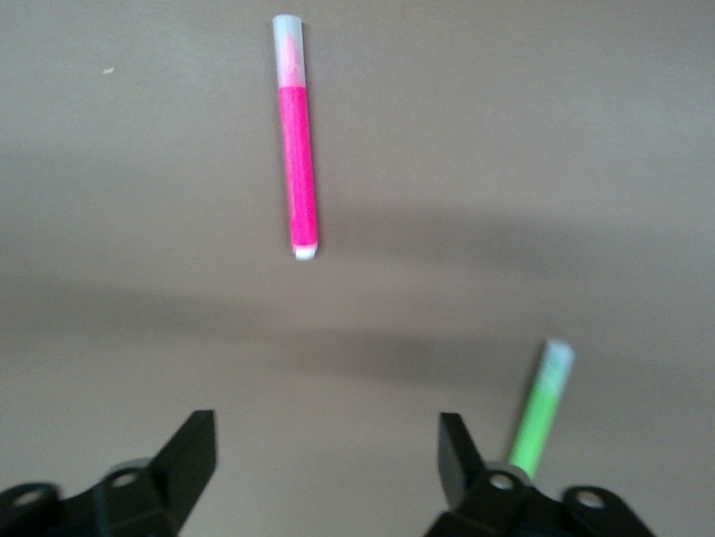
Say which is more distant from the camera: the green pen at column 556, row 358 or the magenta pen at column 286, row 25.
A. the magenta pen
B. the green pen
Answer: B
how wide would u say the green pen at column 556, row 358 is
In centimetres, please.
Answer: 2.1 cm
